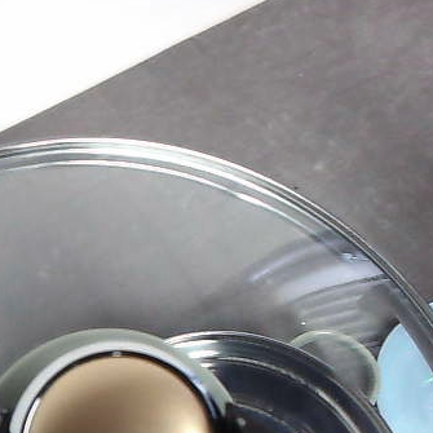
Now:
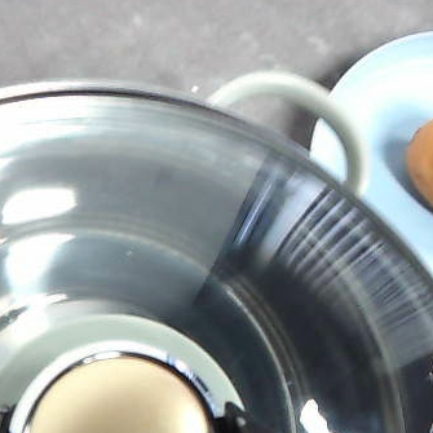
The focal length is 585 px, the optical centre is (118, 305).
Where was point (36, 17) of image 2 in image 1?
[216, 277]
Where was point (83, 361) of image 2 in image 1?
moved
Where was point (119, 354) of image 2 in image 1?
moved
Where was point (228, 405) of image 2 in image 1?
on the gripper
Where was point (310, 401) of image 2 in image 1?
out of view
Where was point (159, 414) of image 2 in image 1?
moved
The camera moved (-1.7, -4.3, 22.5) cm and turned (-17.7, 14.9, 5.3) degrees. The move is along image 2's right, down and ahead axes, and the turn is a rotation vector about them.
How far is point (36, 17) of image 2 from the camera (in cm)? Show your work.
In image 1: (216, 277)
Lens distortion: small
Corrected for the turn = (216, 277) rotated by (17.7, -14.9, -5.3) degrees = (51, 85)
Parallax in y = 85 - 17 = 68 px
Pixels from centre = 85 - 305 = -220 px
Depth = (focal length · move down - pixels from centre · move ahead) / parallax = (585 · (-4.3) - (-220) · 22.5) / 68 = (-2515.5 - (-4950)) / 68 = 2434.5 / 68 = 35.8 cm
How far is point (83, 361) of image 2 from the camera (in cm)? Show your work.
In image 1: it moved, so can't triangulate
Estimated depth ≈ 11.3 cm
